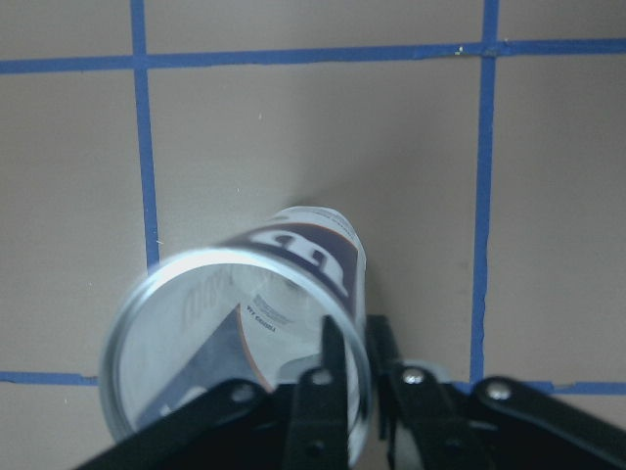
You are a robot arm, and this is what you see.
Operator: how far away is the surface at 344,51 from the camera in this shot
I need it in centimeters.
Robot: That's 31.3 centimeters.
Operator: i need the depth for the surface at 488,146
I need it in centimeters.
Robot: Roughly 31.4 centimeters from the viewpoint.
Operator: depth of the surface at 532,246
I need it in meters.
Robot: Depth: 0.320 meters.
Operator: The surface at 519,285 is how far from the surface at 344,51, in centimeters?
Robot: Close to 20.4 centimeters.
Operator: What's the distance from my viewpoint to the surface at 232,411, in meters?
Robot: The depth is 0.100 meters.
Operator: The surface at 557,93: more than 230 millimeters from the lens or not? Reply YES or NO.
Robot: YES.
